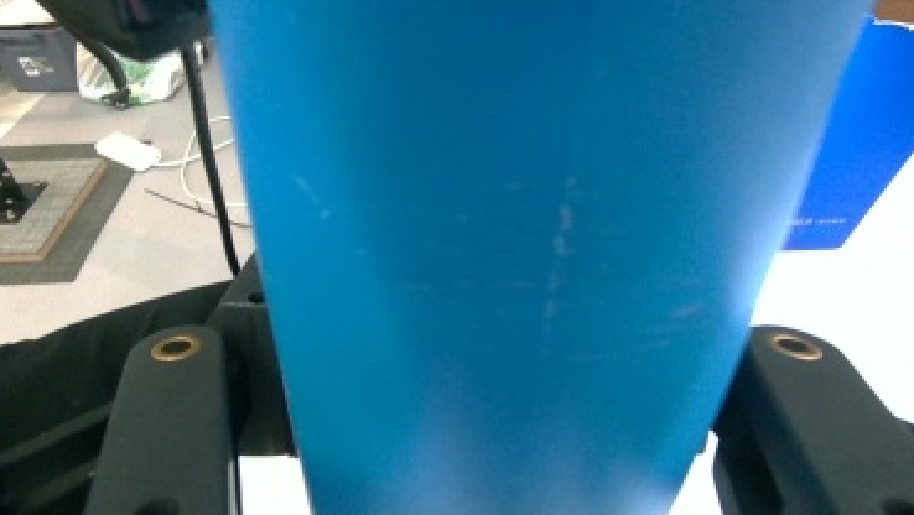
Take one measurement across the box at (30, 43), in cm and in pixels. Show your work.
Real size ~ 44.0 cm
Edges: (0, 2), (65, 90)
Size in the image = sqrt((65 - 0)**2 + (90 - 2)**2) = 109 px
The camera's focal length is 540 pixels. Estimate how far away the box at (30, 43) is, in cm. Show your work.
Depth = focal length * real size / size in the image = 540 * 44.0 / 109 = 218.0 cm
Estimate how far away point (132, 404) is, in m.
0.063
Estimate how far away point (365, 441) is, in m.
0.063
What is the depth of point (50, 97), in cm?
205.9
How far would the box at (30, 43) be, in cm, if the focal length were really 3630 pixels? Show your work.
Depth = focal length * real size / size in the image = 3630 * 44.0 / 109 = 1465.3 cm
